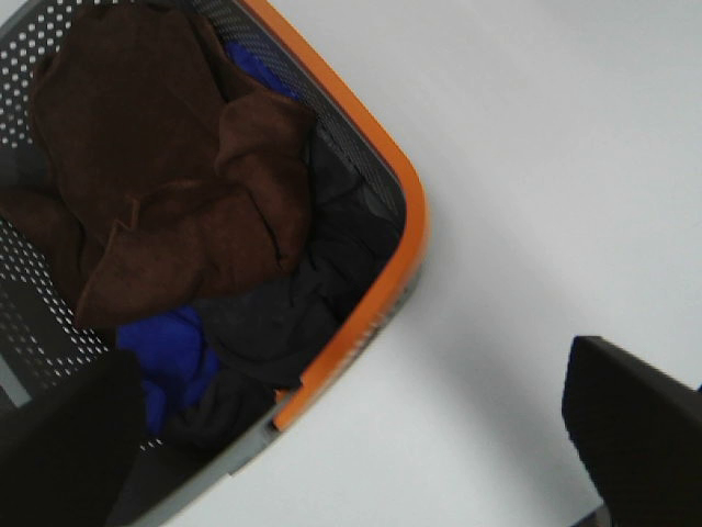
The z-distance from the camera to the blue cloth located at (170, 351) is 415 millimeters.
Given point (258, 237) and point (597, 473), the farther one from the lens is point (258, 237).
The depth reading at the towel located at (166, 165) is 444 millimeters.
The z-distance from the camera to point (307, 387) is 261 millimeters.
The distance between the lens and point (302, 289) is 399 millimeters.
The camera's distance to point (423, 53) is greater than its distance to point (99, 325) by 78 millimeters.
